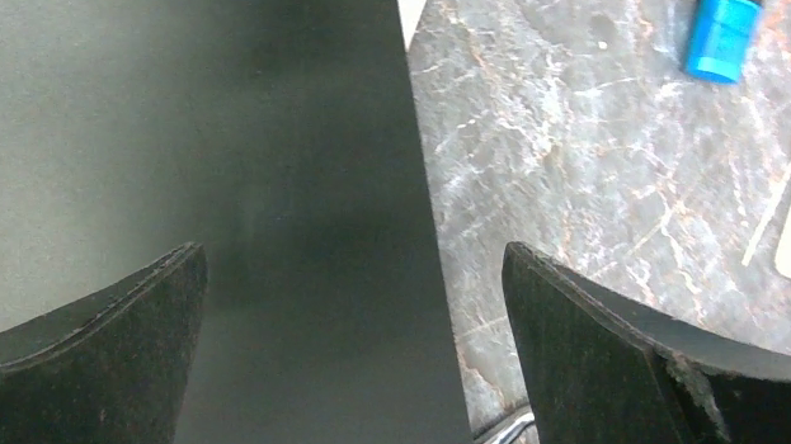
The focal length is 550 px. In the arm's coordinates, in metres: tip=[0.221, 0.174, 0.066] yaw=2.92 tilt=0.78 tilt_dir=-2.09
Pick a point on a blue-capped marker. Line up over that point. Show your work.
Blue-capped marker: at (720, 18)
Spot straight below the gripper: (313, 215)
Gap right in the image ≈ 0.169 m
Gap up in the image ≈ 0.077 m
Image right, in the arm's axes = (cos(yaw), sin(yaw)) = (cos(2.92), sin(2.92)) = (-0.976, 0.220)
Image up, in the arm's axes = (-sin(yaw), cos(yaw)) = (-0.220, -0.976)
Move = gap right × image right + gap up × image up = 0.169 × (-0.976, 0.220) + 0.077 × (-0.220, -0.976) = (-0.182, -0.038) m
New position = tip + move = (0.221, 0.174) + (-0.182, -0.038) = (0.039, 0.136) m
Distance to move = √((-0.182)² + (-0.038)²) = 0.186 m
Lined up already (within 0.02 m)? 0.186 ≥ 0.02, so no
